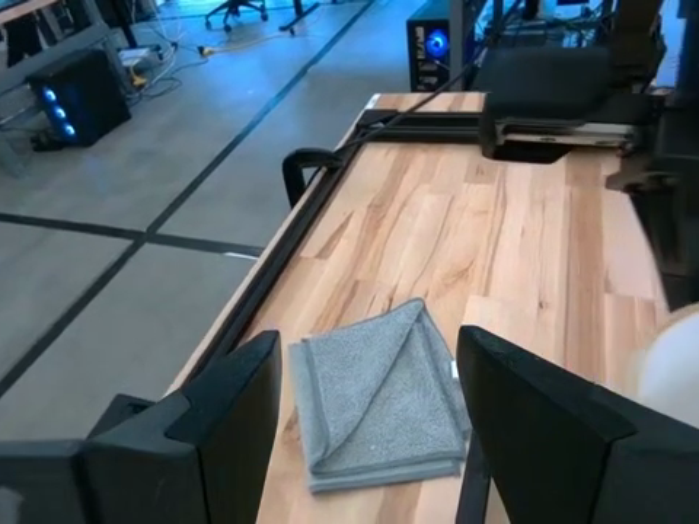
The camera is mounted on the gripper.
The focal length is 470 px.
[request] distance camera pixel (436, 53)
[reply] Roughly 96.2 in.
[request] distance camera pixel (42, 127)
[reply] Roughly 121.7 in.
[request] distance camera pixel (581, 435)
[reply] Roughly 2.5 in.
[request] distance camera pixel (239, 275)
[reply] Roughly 73.9 in.
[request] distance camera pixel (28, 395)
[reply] Roughly 61.6 in.
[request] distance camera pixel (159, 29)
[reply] Roughly 187.1 in.
